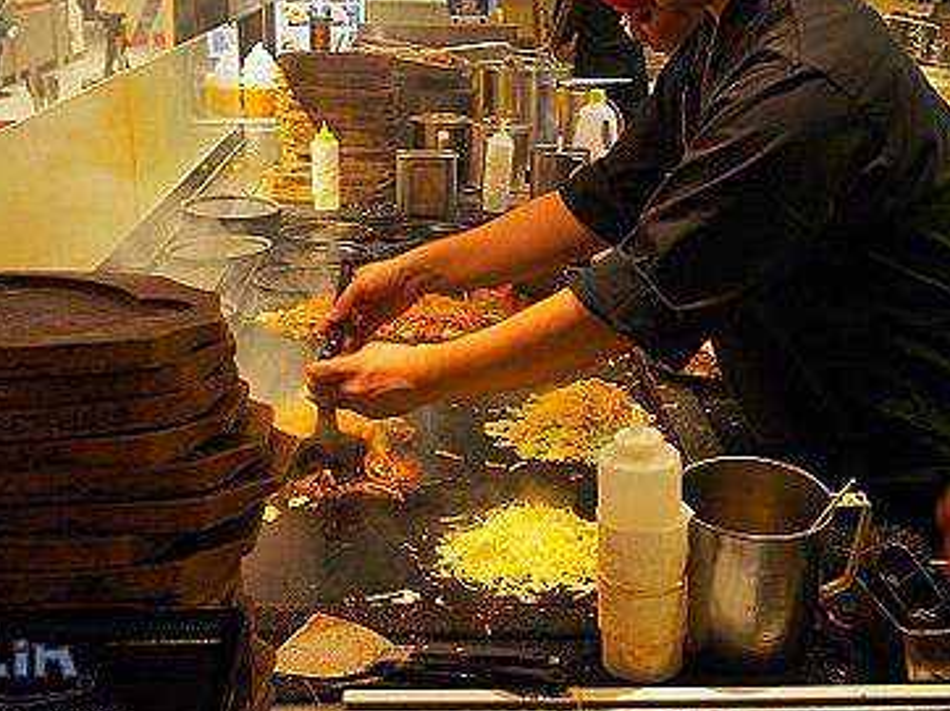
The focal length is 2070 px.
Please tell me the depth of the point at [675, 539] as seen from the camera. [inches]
61.3 in
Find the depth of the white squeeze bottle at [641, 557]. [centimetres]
155.5 cm
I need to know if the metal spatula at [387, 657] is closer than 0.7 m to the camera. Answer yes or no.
No
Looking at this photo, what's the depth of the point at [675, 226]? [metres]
1.775 m
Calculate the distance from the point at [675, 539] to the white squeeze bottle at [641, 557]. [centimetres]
2.9 cm
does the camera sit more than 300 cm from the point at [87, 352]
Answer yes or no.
No
